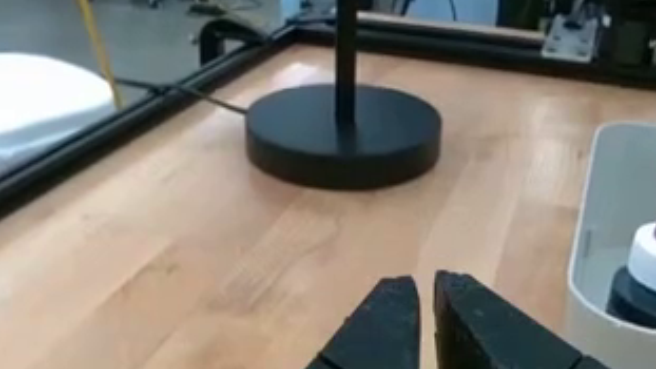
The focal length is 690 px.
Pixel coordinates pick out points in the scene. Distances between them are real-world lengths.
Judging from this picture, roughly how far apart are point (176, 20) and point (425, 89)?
3.28m

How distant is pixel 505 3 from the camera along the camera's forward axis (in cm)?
112.8

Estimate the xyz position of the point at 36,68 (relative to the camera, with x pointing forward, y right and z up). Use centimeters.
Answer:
(146.1, -61.4, 24.6)

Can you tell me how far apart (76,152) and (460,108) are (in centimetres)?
33.0

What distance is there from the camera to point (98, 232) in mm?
428

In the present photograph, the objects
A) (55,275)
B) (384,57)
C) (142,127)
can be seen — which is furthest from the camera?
(384,57)

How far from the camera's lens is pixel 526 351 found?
0.08m

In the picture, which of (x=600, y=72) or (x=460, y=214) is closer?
(x=460, y=214)

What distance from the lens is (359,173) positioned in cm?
47.3

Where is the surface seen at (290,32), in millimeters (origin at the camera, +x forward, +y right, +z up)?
(783, -43, 174)

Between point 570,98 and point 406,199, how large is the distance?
0.28 m

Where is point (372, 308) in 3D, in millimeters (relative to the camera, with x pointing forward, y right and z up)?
(91, 6, -16)

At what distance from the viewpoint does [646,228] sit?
0.24 meters

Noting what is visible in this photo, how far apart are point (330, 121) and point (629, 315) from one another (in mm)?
315

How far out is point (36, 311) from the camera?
359mm

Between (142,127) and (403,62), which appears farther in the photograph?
(403,62)

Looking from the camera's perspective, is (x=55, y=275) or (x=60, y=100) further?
(x=60, y=100)

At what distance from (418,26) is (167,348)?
1.931ft

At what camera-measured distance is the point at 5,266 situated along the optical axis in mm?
395

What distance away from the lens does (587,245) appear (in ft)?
1.30

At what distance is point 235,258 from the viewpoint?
15.82 inches

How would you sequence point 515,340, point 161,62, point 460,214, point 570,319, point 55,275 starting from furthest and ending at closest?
point 161,62
point 460,214
point 55,275
point 570,319
point 515,340

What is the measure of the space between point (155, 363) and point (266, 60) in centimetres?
47.1
